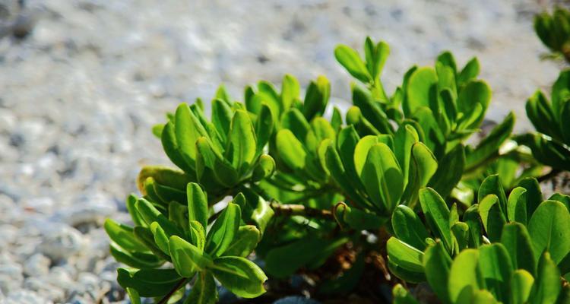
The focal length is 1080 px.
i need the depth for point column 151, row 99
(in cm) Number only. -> 175.4
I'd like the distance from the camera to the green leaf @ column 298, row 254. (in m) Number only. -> 1.201
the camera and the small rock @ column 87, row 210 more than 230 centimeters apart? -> No
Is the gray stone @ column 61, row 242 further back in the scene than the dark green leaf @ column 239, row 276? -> Yes
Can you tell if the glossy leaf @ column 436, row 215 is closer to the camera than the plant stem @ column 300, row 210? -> Yes
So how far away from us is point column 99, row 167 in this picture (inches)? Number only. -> 61.8
